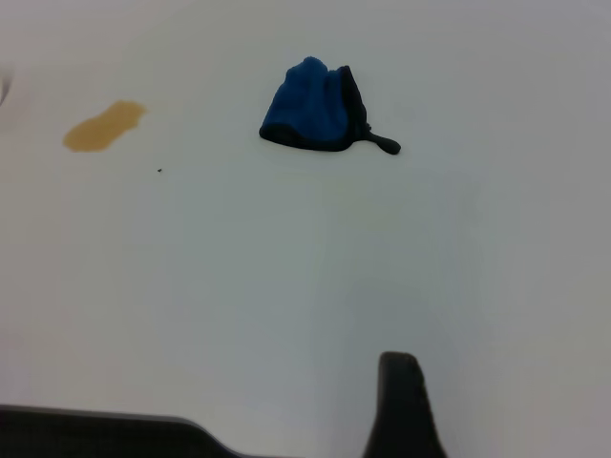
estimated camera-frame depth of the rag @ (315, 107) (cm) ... 62.5
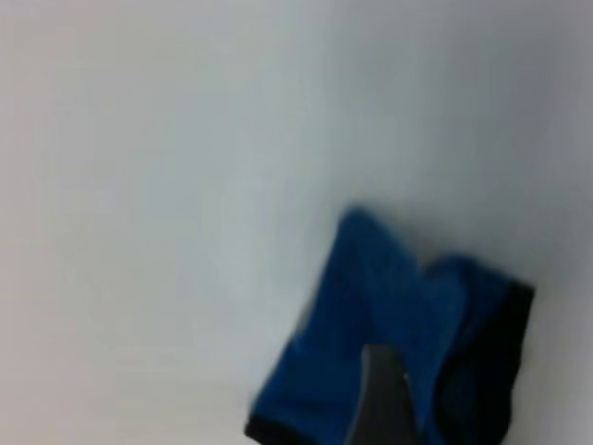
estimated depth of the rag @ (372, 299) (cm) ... 21.6
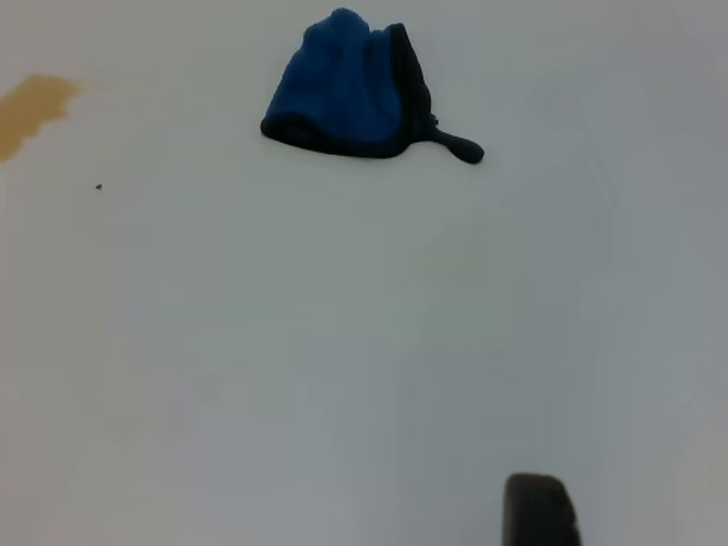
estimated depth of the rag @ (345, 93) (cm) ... 62.3
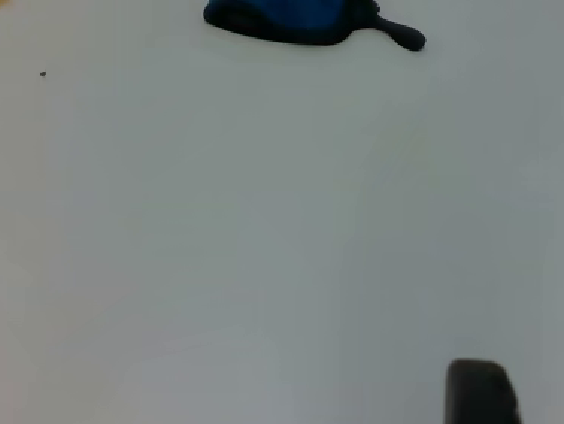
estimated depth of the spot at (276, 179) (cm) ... 55.3
